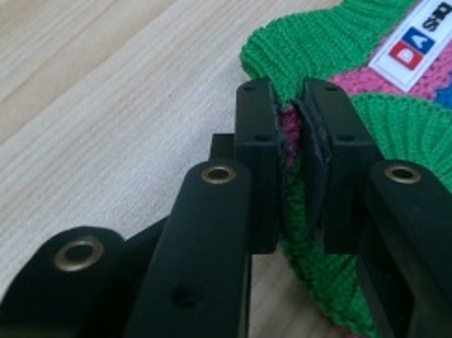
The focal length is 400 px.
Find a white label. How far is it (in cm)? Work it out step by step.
Pixel: (413, 47)
Opposite edges: (402, 24), (439, 53)
Apparent span = sqrt((439 - 402)^2 + (53 - 24)^2) = 47 px
Actual span: about 1.3 cm
Distance = focal length * actual span / apparent span = 400 * 1.3 / 47 = 11.1 cm
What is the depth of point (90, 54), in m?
0.13
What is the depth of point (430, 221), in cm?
6.1
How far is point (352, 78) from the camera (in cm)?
10.9
